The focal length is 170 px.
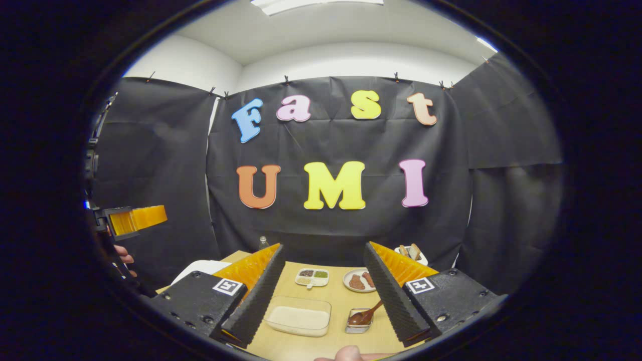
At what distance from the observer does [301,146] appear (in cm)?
101.2

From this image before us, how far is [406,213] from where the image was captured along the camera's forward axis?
844 mm

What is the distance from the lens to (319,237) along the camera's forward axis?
0.92 m

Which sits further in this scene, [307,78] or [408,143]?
[307,78]

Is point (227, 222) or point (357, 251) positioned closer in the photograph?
point (357, 251)

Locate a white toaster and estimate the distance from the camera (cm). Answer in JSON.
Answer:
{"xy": [414, 252], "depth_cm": 58.5}

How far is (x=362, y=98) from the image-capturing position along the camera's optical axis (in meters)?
0.98

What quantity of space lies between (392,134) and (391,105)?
0.27 metres

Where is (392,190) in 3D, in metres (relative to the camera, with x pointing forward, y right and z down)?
(0.878, 0.411, 0.048)

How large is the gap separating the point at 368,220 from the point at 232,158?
1064 mm

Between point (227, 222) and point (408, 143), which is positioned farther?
point (227, 222)

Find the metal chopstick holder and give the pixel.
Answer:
(356, 328)

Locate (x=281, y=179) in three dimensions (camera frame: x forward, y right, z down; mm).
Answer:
(1006, -260, -28)

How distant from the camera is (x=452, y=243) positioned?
0.75m

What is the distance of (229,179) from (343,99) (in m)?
1.06

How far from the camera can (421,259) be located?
0.51 meters

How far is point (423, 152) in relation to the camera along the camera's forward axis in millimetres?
860

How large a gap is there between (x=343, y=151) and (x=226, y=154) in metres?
0.87

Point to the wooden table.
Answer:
(331, 346)

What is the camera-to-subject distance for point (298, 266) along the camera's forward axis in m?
0.79
